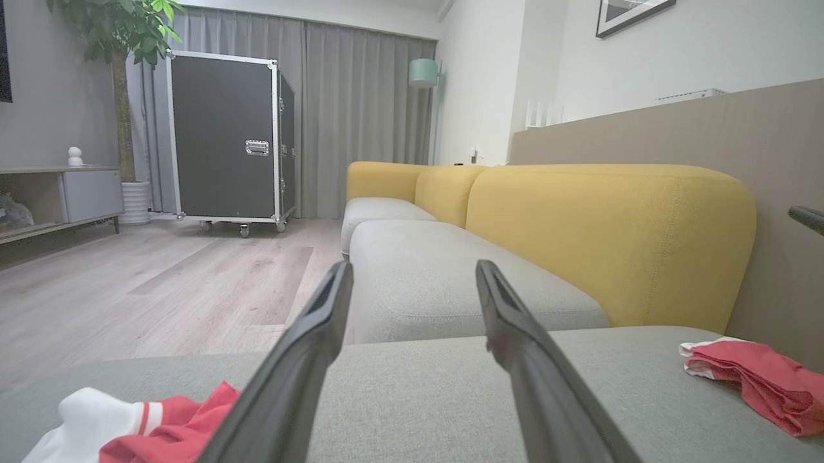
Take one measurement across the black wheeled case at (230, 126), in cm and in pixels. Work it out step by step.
Actual size: about 116.4 cm
Edge pixels: (230, 56), (230, 222)
Apparent size = 222 - 56 = 166 px
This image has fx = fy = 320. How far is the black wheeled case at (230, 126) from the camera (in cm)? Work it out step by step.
Distance = focal length * actual size / apparent size = 320 * 116.4 / 166 = 224.4 cm
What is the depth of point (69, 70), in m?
2.088
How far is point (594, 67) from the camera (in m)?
1.592
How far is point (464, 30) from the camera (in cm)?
265.3
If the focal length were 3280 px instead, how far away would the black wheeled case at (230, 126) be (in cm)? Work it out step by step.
Distance = focal length * actual size / apparent size = 3280 * 116.4 / 166 = 2300.0 cm
